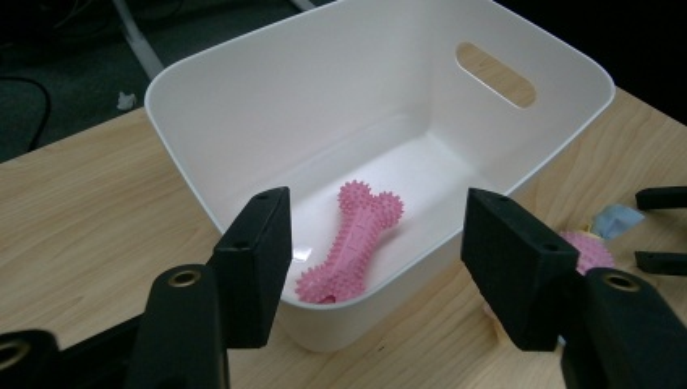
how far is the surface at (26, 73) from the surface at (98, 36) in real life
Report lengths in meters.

0.306 meters or so.

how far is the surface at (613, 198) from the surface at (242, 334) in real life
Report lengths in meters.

0.412 meters or so.

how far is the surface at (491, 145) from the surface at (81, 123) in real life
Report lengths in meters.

1.396 meters or so.

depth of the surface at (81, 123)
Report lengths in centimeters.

The depth is 122.1 centimeters.

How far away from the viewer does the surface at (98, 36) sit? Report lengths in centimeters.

Close to 147.9 centimeters.

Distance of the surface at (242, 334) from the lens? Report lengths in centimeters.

Depth: 7.9 centimeters.

